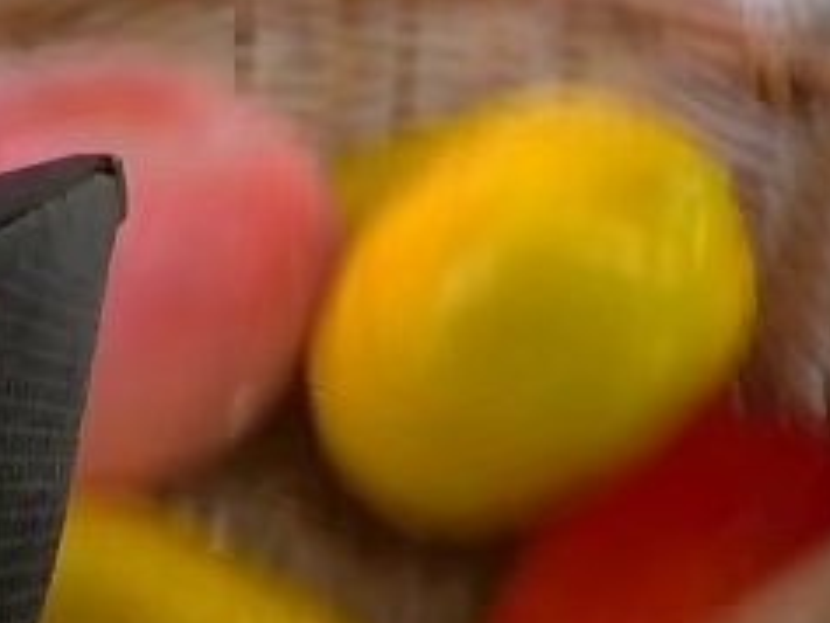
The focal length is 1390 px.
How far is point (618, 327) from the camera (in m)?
0.187
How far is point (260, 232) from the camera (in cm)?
21.2
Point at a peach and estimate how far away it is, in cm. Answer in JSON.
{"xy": [229, 239], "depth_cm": 20.9}
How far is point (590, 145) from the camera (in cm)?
19.9
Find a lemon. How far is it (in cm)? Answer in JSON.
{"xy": [541, 302], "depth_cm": 18.7}
